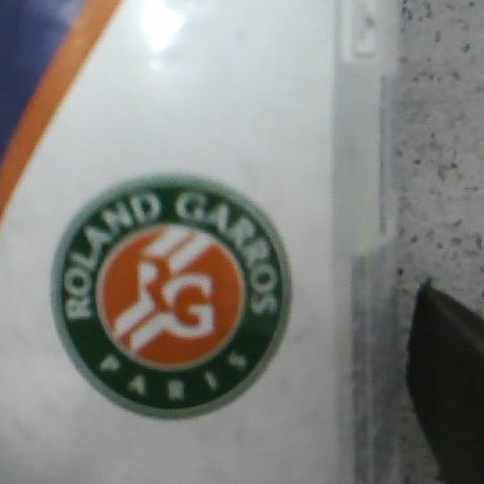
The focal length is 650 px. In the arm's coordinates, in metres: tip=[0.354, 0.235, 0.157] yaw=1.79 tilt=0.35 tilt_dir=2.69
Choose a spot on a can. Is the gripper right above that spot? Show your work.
Can: pixel (171, 42)
Where the gripper would land: (200, 348)
Error right in the picture ≈ -0.011 m
Error up in the picture ≈ 0.050 m
Picture right, in the arm's axes = (cos(yaw), sin(yaw)) = (cos(1.79), sin(1.79)) = (-0.217, 0.976)
Picture up, in the arm's axes = (-sin(yaw), cos(yaw)) = (-0.976, -0.217)
Move = error right × picture right + error up × picture up = -0.011 × (-0.217, 0.976) + 0.050 × (-0.976, -0.217) = (-0.046, -0.022) m
New position = tip + move = (0.354, 0.235) + (-0.046, -0.022) = (0.308, 0.213) m
Length of the move = √((-0.046)² + (-0.022)²) = 0.051 m
Lined up (within 0.02 m)? 0.051 ≥ 0.02, so no
